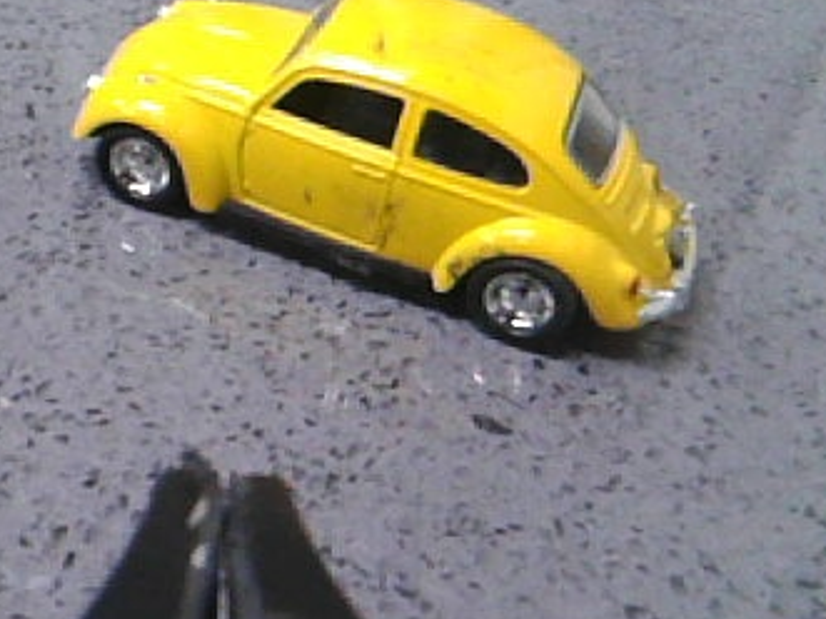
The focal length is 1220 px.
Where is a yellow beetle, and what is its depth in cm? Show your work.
Pixel: (400, 123)
Edge pixels: (127, 40), (695, 245)
Size in the image = sqrt((695 - 127)^2 + (245 - 40)^2) = 604 px
Actual size: about 10.6 cm
Depth = focal length * actual size / size in the image = 1220 * 10.6 / 604 = 21.4 cm
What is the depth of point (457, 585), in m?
0.17
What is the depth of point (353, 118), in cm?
20.0
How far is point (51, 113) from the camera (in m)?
0.24
